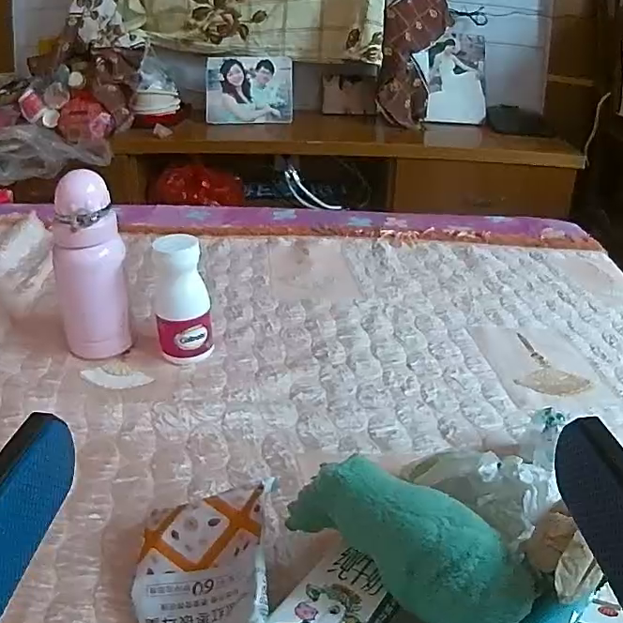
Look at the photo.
compared to the orange-and-white snack wrapper, the pink bottle near (87, 265) is more to the left in this shot.
With respect to the milk carton near (323, 618), the orange-and-white snack wrapper is positioned to the left in the frame.
the depth move for the pink bottle near (87, 265) to reach the milk carton near (323, 618), relative to the camera, is closer
